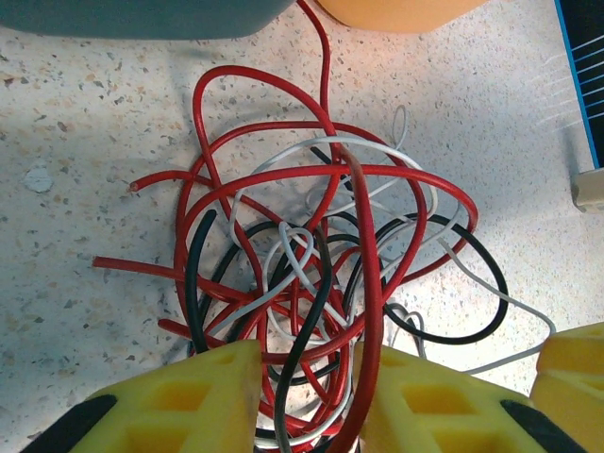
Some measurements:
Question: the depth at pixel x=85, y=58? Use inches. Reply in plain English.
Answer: Around 5.1 inches.

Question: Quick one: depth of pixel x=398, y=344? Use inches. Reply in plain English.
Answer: The depth is 8.1 inches.

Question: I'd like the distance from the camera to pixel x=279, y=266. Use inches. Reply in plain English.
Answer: It's 5.9 inches away.

